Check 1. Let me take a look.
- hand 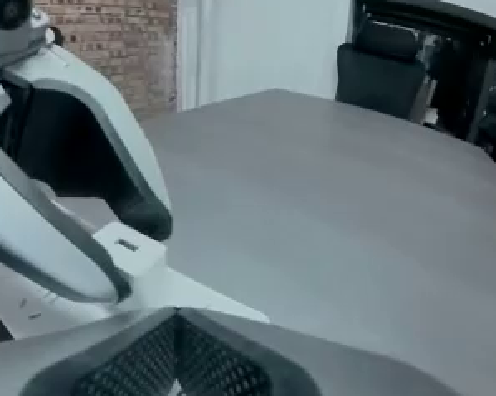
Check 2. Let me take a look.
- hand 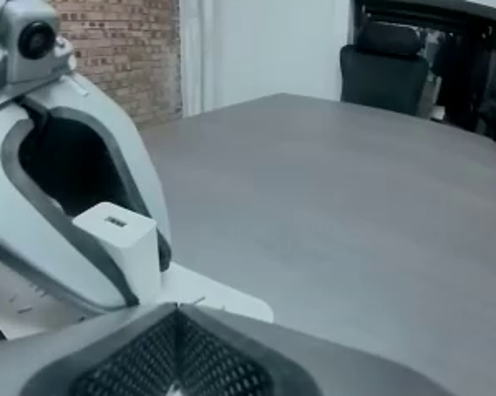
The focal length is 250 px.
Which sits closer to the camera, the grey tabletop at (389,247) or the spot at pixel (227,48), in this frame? the grey tabletop at (389,247)
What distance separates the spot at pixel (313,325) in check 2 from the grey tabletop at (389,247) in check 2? around 0.108 m
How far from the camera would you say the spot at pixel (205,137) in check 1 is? around 0.399 m
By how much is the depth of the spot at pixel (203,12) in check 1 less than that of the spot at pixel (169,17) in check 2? 0.239 m
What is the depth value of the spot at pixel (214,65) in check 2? around 1.638 m
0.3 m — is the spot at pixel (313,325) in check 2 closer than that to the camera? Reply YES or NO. YES
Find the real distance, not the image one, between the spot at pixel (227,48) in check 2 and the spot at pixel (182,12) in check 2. around 0.540 m
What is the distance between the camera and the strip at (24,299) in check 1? around 0.093 m
